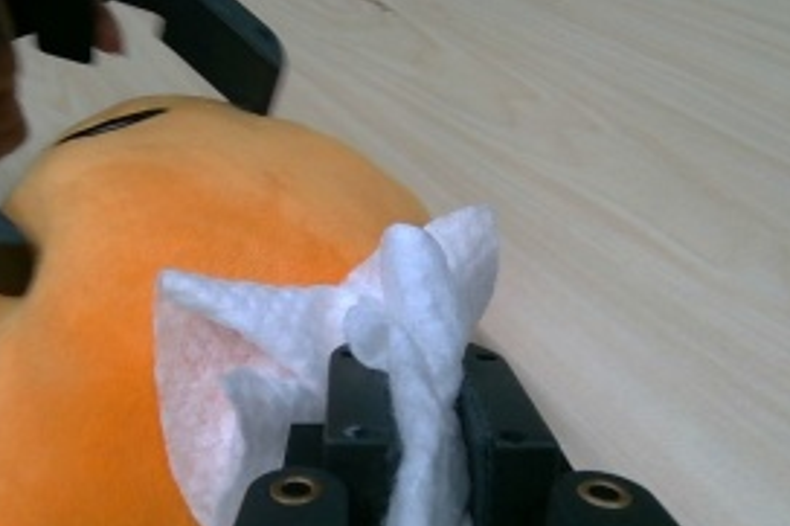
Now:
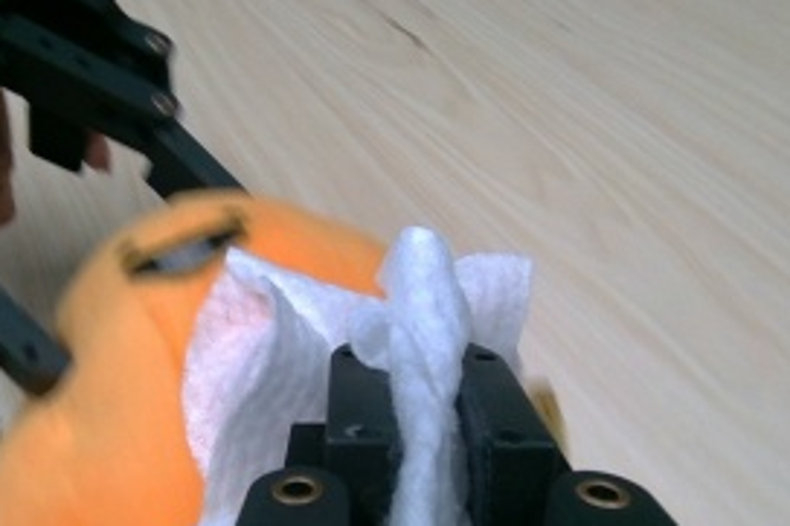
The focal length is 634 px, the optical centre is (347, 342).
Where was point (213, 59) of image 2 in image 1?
hidden
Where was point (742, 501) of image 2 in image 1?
[730, 360]
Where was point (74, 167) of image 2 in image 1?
moved
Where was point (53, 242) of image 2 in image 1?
hidden
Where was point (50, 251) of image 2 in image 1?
hidden
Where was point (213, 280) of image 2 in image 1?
moved
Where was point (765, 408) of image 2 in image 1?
[748, 274]
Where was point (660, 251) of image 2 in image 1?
[632, 150]
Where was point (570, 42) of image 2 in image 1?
out of view
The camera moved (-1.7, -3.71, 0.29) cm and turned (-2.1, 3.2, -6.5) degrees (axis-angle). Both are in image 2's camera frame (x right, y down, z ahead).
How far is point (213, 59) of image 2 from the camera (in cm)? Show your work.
Match in image 1: hidden, so can't triangulate
Depth by eye ~ 37.6 cm
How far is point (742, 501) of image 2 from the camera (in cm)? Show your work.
Match in image 1: (730, 360)
Lens distortion: small
Corrected for the turn = (730, 360) rotated by (2.1, -3.2, 6.5) degrees = (680, 376)
Parallax in y = 376 - 501 = -125 px
Pixels from centre = 376 - 342 = 34 px
Depth = (focal length * move down - pixels from centre * move ahead) / parallax = (634 * (-3.71) - 34 * 0.29) / (-125) = (-2352.14 - 9.86) / (-125) = -2362 / (-125) = 18.9 cm
